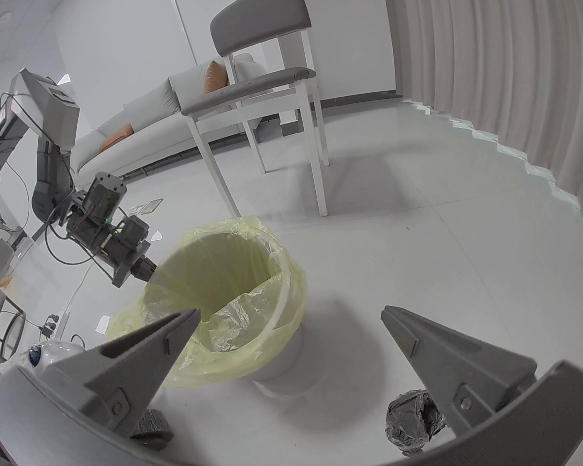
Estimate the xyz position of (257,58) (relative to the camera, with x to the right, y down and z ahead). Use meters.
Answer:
(-0.317, -1.642, 1.425)

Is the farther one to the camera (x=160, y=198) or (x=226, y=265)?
(x=160, y=198)

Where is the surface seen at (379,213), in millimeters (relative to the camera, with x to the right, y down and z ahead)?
(284, -61, 598)

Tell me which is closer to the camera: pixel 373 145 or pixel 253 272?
pixel 253 272

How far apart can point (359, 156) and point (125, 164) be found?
2041 millimetres

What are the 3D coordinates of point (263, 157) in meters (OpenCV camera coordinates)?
(-0.176, -0.474, 1.167)

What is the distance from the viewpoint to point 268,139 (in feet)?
4.63

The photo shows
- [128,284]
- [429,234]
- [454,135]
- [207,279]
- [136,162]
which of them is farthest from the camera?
[136,162]

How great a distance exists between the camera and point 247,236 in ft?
0.98

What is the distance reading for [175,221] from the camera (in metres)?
0.86

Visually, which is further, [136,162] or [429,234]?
[136,162]

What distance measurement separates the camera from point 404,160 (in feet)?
2.55

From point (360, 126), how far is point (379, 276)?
116.3cm

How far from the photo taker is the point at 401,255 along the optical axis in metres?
0.47

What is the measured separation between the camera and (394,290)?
0.42 metres

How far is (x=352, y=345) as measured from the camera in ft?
1.19

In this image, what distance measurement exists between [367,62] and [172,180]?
6.962ft

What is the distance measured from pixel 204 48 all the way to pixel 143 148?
3.949ft

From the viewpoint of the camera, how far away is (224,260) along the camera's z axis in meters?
0.31

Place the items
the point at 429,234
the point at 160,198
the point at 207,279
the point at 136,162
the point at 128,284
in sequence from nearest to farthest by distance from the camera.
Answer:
the point at 207,279 → the point at 429,234 → the point at 128,284 → the point at 160,198 → the point at 136,162

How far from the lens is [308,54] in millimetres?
561

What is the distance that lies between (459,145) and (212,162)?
117.9 centimetres

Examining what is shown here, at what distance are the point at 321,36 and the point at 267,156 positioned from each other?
1454mm
